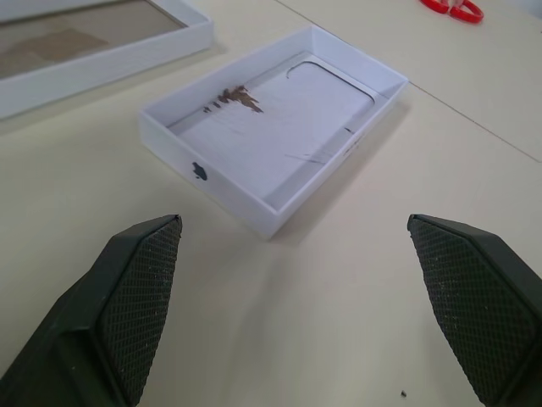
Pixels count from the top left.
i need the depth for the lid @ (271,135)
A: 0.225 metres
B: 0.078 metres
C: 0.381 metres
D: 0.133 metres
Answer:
A
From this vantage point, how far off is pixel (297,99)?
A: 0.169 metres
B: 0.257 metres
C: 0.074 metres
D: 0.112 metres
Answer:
B
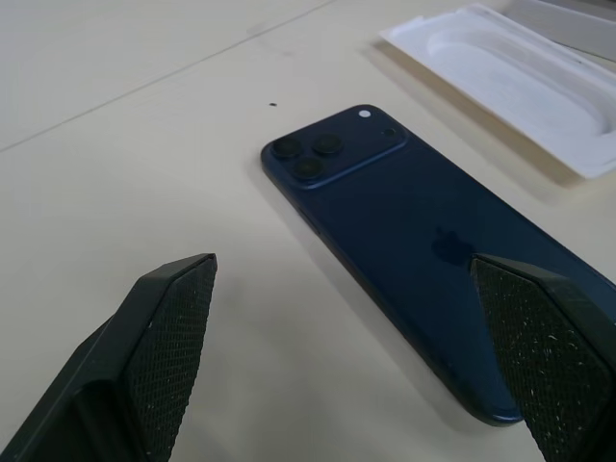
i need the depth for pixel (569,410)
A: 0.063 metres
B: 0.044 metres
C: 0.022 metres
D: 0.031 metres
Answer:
A
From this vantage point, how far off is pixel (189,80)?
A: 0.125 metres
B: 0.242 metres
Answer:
B
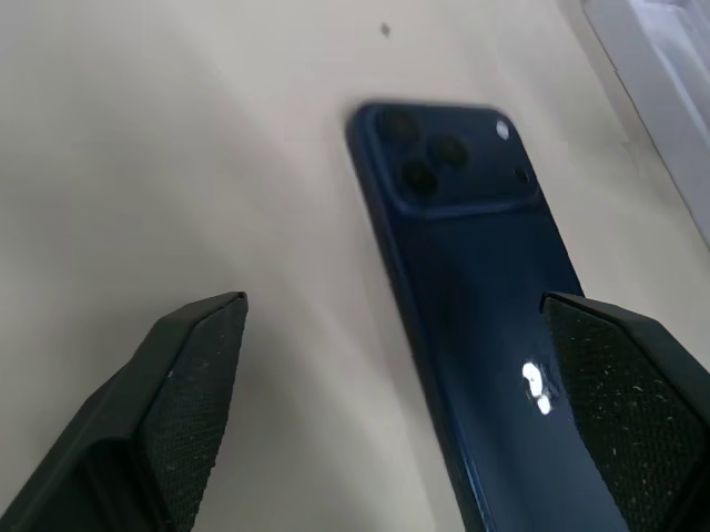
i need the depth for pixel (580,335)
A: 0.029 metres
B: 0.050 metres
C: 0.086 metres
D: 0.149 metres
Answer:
C
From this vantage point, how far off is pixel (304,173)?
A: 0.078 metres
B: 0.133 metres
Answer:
B
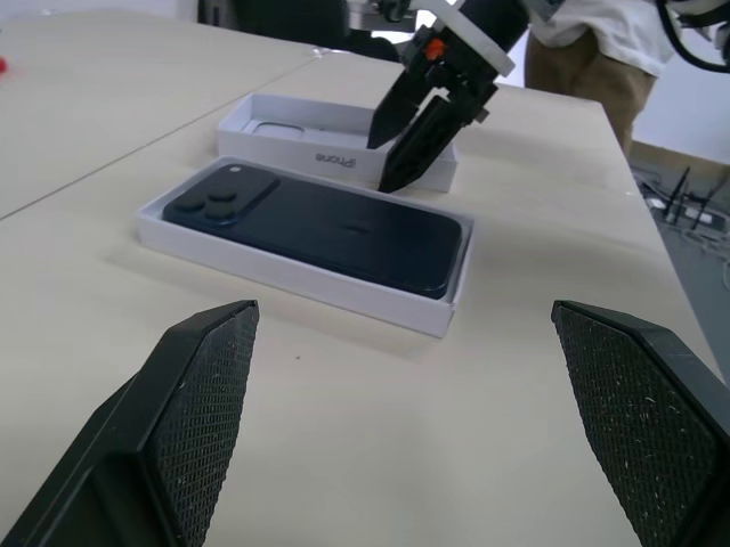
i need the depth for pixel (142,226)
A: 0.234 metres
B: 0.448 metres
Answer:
A
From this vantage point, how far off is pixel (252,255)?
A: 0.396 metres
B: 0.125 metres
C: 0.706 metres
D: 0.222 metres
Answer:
D
